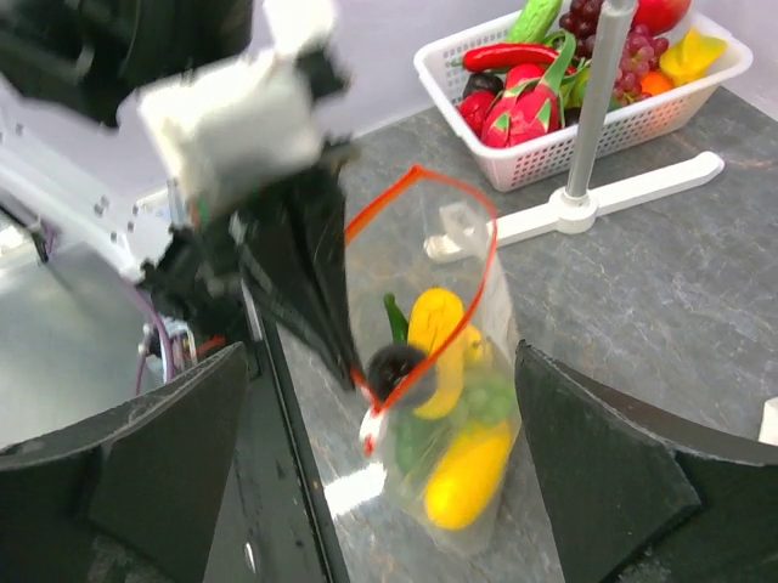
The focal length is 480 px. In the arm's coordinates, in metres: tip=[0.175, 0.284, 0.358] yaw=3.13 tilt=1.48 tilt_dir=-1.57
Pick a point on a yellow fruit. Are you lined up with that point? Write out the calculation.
Yellow fruit: pixel (463, 485)
Going straight down, the gripper lands at: (440, 516)
Error right in the image ≈ 0.020 m
Error up in the image ≈ 0.018 m
Image right, in the arm's axes = (cos(yaw), sin(yaw)) = (cos(3.13), sin(3.13)) = (-1.000, 0.012)
Image up, in the arm's axes = (-sin(yaw), cos(yaw)) = (-0.012, -1.000)
Move = error right × image right + error up × image up = 0.020 × (-1.000, 0.012) + 0.018 × (-0.012, -1.000) = (-0.020, -0.018) m
Goal = tip + move = (0.175, 0.284) + (-0.020, -0.018) = (0.155, 0.266) m
Distance to move = √((-0.020)² + (-0.018)²) = 0.027 m
Lined up (within 0.02 m)? 0.027 ≥ 0.02, so no
